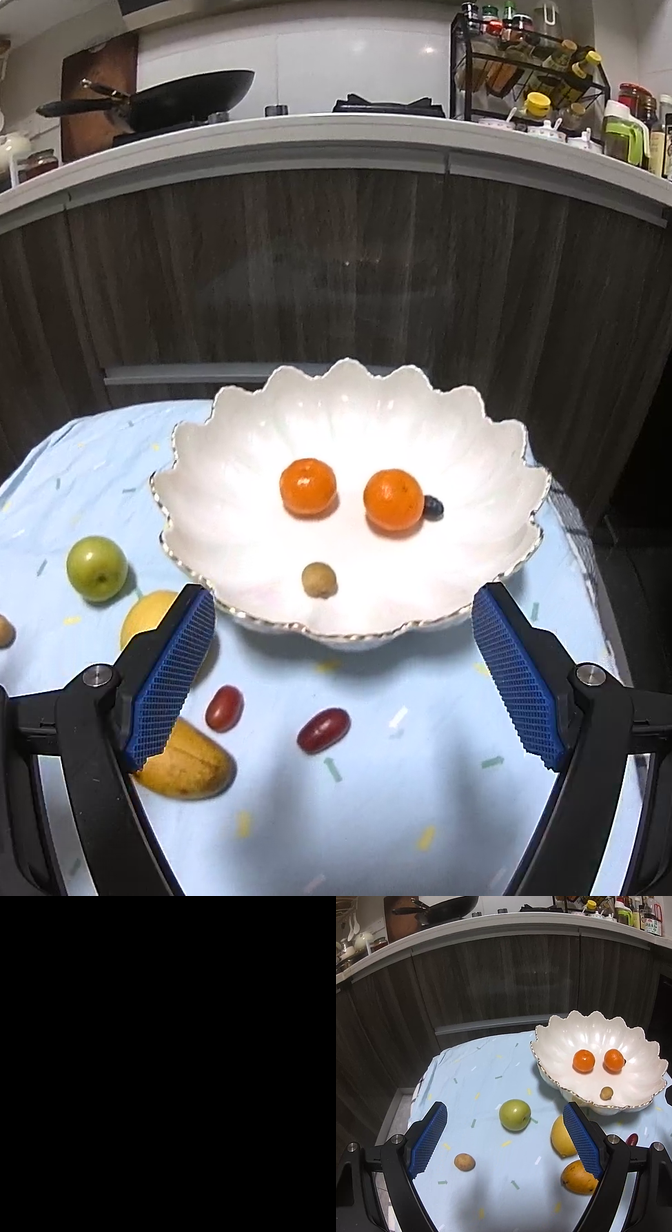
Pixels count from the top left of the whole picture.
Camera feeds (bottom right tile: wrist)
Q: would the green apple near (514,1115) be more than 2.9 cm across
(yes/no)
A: Yes.
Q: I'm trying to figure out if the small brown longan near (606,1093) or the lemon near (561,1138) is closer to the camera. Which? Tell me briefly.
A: Pretty sure it's the lemon.
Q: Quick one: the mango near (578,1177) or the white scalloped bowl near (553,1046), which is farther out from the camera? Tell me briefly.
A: I'd go with the white scalloped bowl.
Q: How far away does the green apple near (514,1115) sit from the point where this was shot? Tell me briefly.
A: The green apple near (514,1115) sits about 23.9 cm away.
